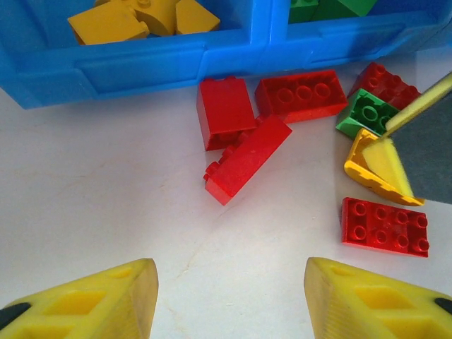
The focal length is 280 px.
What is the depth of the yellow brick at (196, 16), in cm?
19.6
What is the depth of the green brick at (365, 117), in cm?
21.4
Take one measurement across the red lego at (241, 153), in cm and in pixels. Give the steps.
Physical size ~ 2.3 cm
Edge pixels: (233, 145), (258, 168)
Apparent size = sqrt((258 - 233)**2 + (168 - 145)**2) = 34 px
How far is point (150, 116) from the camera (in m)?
0.20
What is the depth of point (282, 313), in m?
0.18
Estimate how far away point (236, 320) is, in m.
0.17
